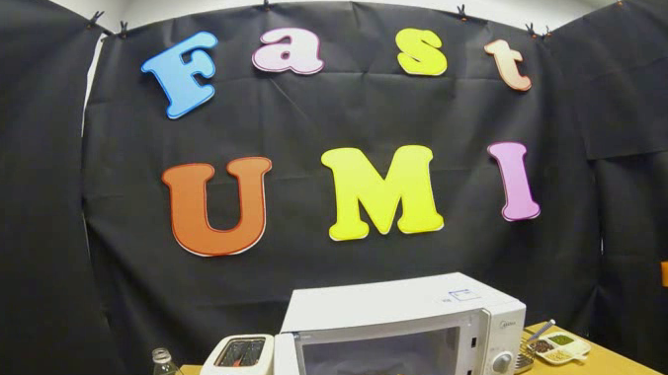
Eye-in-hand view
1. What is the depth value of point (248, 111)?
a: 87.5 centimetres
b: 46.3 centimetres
a: 87.5 centimetres
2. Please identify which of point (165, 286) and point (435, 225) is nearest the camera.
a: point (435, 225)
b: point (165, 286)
b: point (165, 286)
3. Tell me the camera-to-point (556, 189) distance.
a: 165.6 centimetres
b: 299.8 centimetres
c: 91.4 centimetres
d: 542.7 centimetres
c: 91.4 centimetres
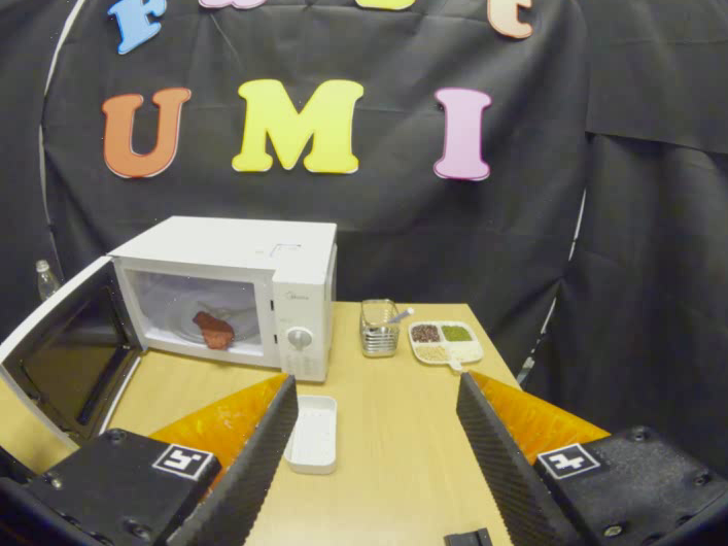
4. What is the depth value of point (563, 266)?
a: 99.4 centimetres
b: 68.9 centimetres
a: 99.4 centimetres
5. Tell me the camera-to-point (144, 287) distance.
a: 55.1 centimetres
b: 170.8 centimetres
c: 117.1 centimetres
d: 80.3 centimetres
a: 55.1 centimetres
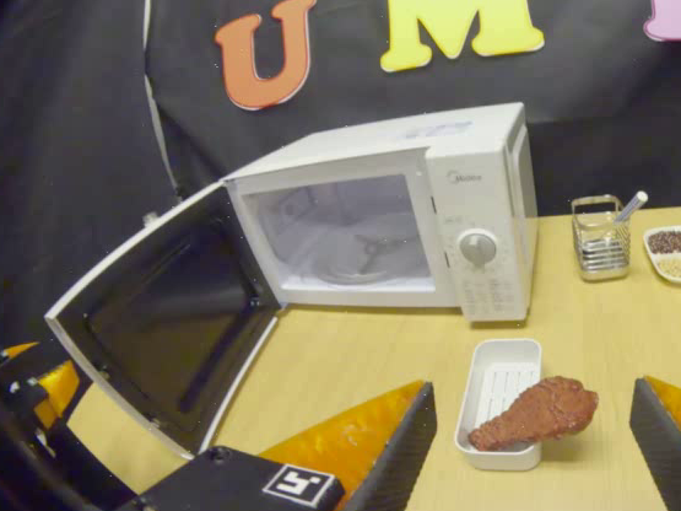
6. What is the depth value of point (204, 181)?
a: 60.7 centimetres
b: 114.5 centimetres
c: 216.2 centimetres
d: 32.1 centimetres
b: 114.5 centimetres
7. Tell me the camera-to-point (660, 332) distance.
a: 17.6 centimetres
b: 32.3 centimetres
b: 32.3 centimetres
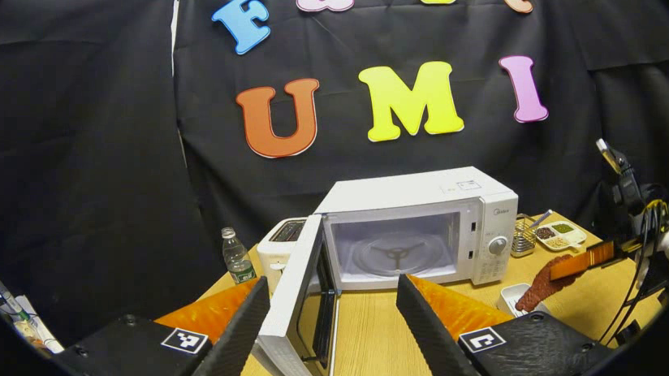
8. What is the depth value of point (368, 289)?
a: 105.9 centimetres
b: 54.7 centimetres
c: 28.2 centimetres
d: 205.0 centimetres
b: 54.7 centimetres
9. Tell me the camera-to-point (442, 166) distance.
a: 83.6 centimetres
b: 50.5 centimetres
a: 83.6 centimetres
